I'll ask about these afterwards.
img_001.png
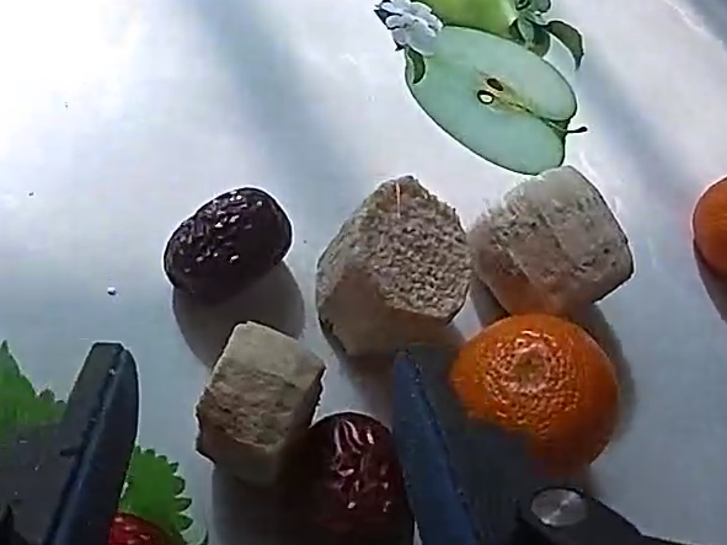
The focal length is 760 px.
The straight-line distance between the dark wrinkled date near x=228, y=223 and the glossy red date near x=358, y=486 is 0.057 m.
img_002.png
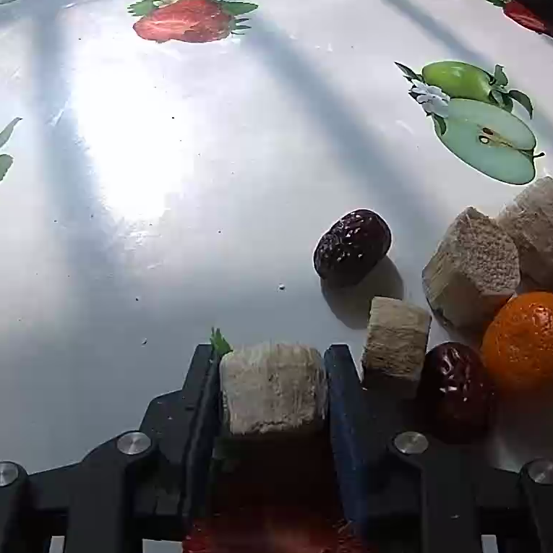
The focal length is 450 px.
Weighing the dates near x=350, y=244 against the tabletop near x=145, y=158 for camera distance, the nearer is the dates.
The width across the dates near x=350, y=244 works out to 0.019 m.
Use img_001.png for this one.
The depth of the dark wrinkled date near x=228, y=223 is 0.151 m.
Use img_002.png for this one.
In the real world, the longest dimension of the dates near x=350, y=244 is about 0.028 m.
